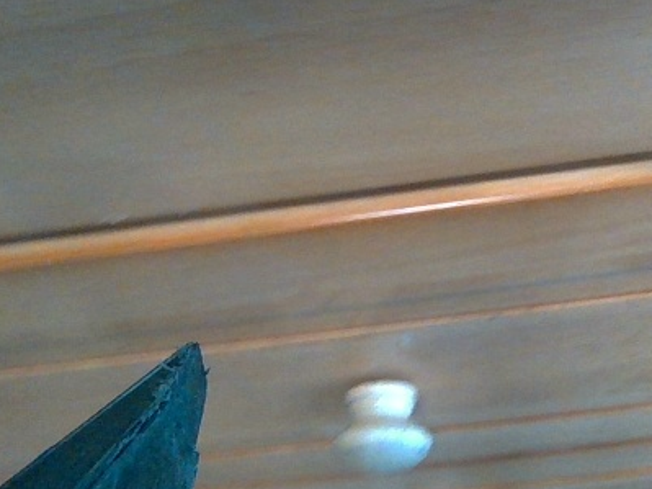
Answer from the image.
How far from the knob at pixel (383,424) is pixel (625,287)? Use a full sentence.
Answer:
From pixel (625,287) to the knob at pixel (383,424) it is 2.9 in.
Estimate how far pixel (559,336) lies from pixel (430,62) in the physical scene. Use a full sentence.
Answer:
Between pixel (430,62) and pixel (559,336), the distance is 3.4 in.
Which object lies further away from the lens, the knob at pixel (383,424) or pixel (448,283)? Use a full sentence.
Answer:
Of the knob at pixel (383,424) and pixel (448,283), the one with the larger depth is the knob at pixel (383,424).
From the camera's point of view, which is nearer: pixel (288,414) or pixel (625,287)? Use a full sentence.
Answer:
Pixel (288,414) and pixel (625,287) differ in depth, and the closer of them is pixel (625,287).
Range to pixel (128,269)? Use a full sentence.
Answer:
From the viewpoint of this photo, pixel (128,269) is 5.0 in away.
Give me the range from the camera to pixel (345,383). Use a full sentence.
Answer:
Seen from the camera, pixel (345,383) lies at a depth of 6.6 in.
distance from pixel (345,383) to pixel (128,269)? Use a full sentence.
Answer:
The straight-line distance between pixel (345,383) and pixel (128,269) is 2.6 in.
